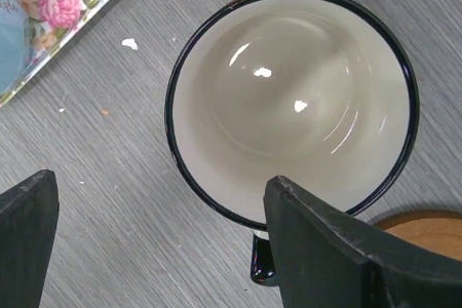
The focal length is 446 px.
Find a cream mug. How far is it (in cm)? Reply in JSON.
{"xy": [293, 99], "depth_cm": 25.0}
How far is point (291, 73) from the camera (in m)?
0.247
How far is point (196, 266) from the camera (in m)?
0.290
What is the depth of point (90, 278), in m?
0.308
